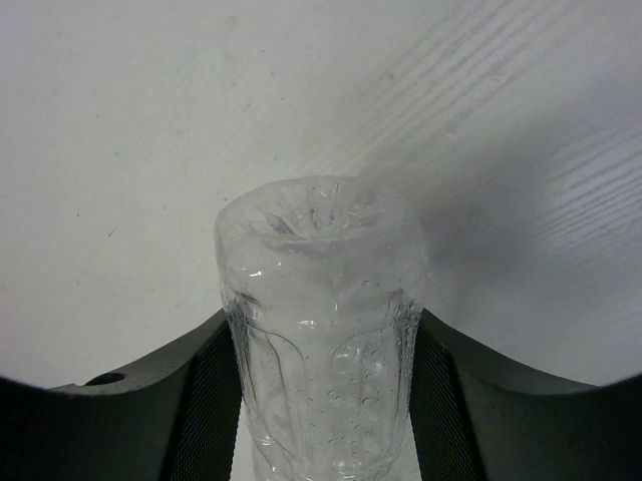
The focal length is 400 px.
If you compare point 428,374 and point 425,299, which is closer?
point 428,374

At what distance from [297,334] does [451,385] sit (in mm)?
44

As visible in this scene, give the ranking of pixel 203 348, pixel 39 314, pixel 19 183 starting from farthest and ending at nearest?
pixel 39 314 > pixel 19 183 > pixel 203 348

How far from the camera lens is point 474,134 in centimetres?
14.5

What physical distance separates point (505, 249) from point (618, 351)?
0.057m

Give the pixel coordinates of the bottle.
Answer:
[321,302]

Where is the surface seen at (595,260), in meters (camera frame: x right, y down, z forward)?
(0.096, 0.005, 0.141)

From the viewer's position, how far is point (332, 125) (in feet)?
0.544

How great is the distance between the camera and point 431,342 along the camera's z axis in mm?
96

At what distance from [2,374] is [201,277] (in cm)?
30.5

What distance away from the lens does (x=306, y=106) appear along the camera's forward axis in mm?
168

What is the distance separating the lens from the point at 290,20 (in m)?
0.159

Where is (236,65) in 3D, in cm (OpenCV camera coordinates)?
(-4.1, -8.1, 17.5)

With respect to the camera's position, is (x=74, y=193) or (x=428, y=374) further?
(x=74, y=193)

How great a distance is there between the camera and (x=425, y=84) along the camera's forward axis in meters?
0.146

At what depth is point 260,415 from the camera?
121 mm

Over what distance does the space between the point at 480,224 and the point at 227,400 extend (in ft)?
0.363

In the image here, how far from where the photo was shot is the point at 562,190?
139 mm
